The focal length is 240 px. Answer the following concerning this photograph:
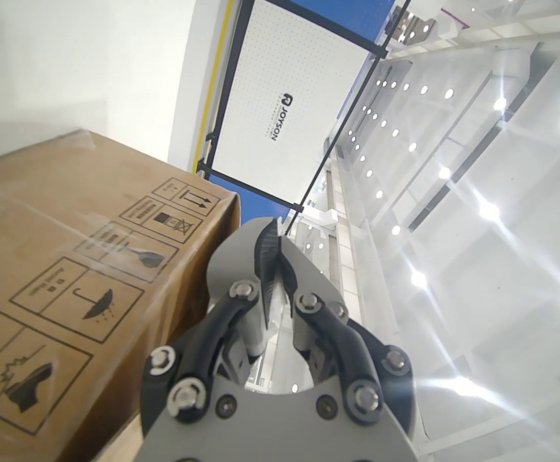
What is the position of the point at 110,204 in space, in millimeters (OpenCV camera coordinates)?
(-120, -19, 165)

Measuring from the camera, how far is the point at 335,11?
65.91 inches

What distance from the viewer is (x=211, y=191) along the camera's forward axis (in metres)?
0.23

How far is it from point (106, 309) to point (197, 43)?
1.91 metres

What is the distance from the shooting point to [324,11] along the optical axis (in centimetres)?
168.1

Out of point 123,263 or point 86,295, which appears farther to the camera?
point 123,263

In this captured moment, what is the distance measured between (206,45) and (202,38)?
0.09 meters

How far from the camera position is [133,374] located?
116 millimetres

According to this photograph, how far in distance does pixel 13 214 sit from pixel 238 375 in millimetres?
160

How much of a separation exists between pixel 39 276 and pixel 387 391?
0.16 meters

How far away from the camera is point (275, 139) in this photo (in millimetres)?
2219

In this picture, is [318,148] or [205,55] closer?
[205,55]

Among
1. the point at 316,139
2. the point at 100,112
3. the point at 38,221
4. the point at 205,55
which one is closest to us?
the point at 38,221

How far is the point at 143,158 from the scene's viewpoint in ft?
0.74

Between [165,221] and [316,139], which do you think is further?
[316,139]

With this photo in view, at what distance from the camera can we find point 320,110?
2.05 metres

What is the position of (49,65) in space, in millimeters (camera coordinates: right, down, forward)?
(-175, -125, 168)

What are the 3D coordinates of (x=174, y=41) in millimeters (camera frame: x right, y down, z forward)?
(-137, -246, 304)

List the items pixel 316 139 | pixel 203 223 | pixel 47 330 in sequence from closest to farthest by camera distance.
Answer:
1. pixel 47 330
2. pixel 203 223
3. pixel 316 139

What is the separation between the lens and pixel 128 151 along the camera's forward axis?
223 mm

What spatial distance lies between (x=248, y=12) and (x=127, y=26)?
6.796ft

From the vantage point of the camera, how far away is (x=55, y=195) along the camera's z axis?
6.00 inches

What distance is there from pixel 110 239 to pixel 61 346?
67 mm
